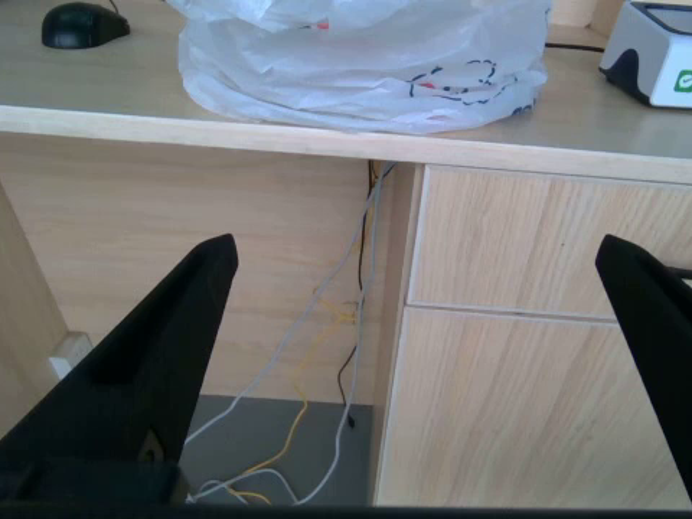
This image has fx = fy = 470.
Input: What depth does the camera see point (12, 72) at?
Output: 381 mm
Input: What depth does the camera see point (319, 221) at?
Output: 857 mm
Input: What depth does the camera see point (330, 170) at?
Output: 793 mm
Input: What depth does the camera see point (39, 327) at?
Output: 1000 mm
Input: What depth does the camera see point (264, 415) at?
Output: 1128 mm
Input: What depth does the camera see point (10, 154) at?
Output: 836 mm
